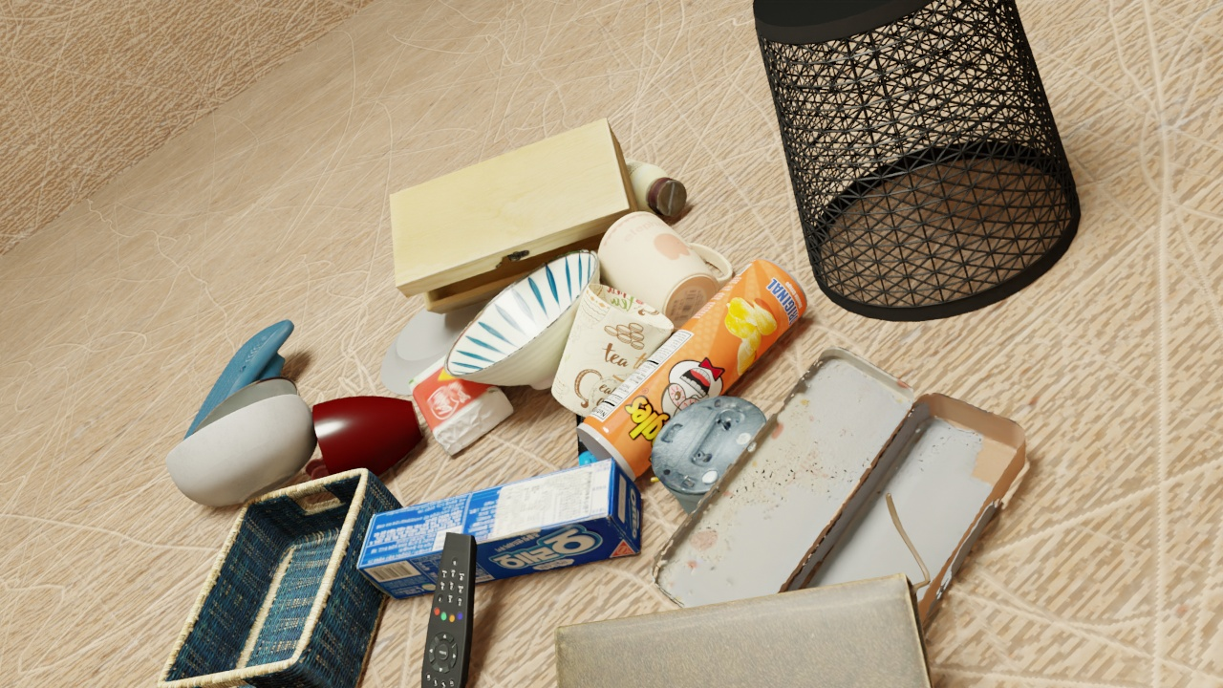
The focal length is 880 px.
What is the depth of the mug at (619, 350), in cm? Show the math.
Edge pixels: (636, 298), (563, 407)
Actual size across the view ~ 11.4 cm
Size in the image = sqrt((636 - 563)**2 + (407 - 298)**2) = 131 px
Depth = focal length * actual size / size in the image = 880 * 11.4 / 131 = 76.6 cm
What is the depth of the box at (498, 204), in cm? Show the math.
Edge pixels: (393, 262), (629, 177)
Actual size across the view ~ 26.0 cm
Size in the image = sqrt((629 - 393)**2 + (262 - 177)**2) = 251 px
Depth = focal length * actual size / size in the image = 880 * 26.0 / 251 = 91.2 cm
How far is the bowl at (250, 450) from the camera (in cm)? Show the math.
Edge pixels: (175, 485), (311, 413)
Actual size across the view ~ 14.3 cm
Size in the image = sqrt((311 - 175)**2 + (485 - 413)**2) = 154 px
Depth = focal length * actual size / size in the image = 880 * 14.3 / 154 = 81.7 cm
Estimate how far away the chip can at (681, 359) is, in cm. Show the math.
Edge pixels: (599, 459), (789, 274)
Actual size across the view ~ 21.6 cm
Size in the image = sqrt((789 - 599)**2 + (459 - 274)**2) = 265 px
Depth = focal length * actual size / size in the image = 880 * 21.6 / 265 = 71.7 cm
